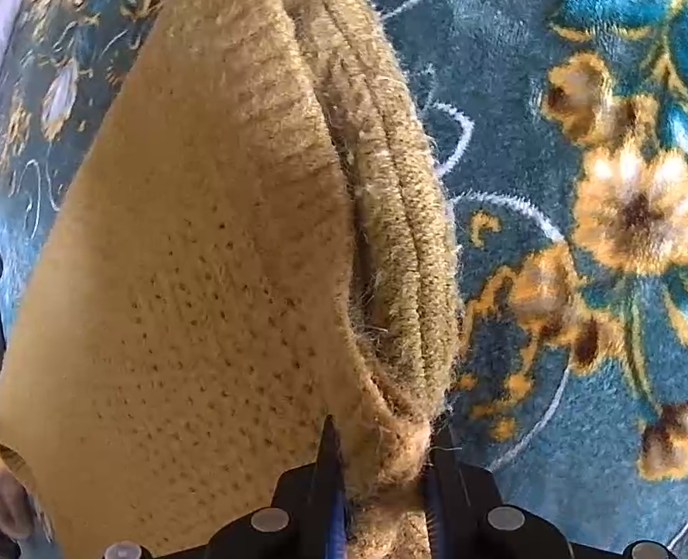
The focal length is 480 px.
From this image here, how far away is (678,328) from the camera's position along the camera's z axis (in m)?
0.114

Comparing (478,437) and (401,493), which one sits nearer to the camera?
(401,493)

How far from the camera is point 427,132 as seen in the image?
15.3 cm

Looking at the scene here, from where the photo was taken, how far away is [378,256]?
114 mm

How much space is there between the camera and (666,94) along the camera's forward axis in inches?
4.42

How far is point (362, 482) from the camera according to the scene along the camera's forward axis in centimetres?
10.5

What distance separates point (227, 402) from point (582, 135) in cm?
14.0

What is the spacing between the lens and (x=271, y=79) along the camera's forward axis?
4.72 inches

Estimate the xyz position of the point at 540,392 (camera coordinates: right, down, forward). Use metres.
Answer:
(0.061, 0.035, 0.136)

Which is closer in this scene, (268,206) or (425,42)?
(268,206)

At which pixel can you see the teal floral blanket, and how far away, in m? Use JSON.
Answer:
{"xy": [652, 32], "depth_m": 0.112}

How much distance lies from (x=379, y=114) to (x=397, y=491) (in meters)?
0.093

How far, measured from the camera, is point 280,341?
0.131 metres

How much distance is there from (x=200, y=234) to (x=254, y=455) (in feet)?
0.237

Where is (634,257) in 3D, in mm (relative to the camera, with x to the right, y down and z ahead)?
(85, -8, 120)

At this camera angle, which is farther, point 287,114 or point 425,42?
point 425,42

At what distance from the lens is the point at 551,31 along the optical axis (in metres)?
0.130

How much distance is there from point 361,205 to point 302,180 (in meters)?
0.017
